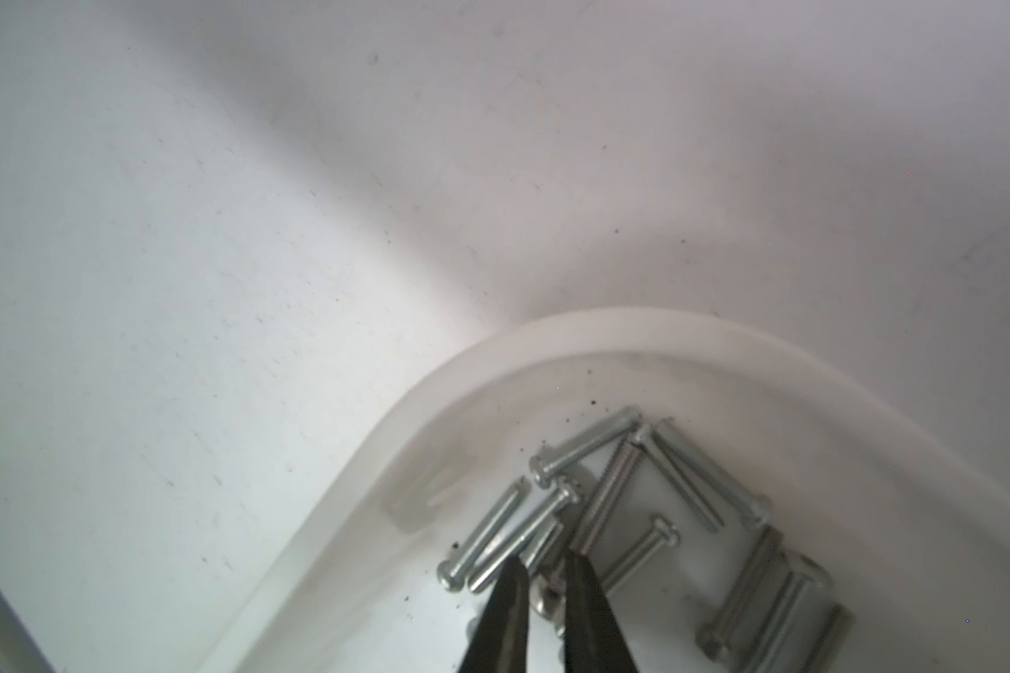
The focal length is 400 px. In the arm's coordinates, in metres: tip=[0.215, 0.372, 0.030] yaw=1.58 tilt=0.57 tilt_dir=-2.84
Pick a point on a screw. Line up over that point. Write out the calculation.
Screw: at (454, 569)
Spot straight below the gripper: (547, 550)
Offset right in the image ≈ -0.028 m
Offset up in the image ≈ -0.008 m
Image right, in the arm's axes = (cos(yaw), sin(yaw)) = (cos(1.58), sin(1.58)) = (-0.009, 1.000)
Image up, in the arm's axes = (-sin(yaw), cos(yaw)) = (-1.000, -0.009)
Move = offset right × image right + offset up × image up = -0.028 × (-0.009, 1.000) + (-0.008) × (-1.000, -0.009) = (0.008, -0.028) m
New position = tip + move = (0.215, 0.372) + (0.008, -0.028) = (0.223, 0.344) m
Length of the move = √(0.008² + (-0.028)²) = 0.029 m
Lined up already (within 0.02 m)? 0.029 ≥ 0.02, so no
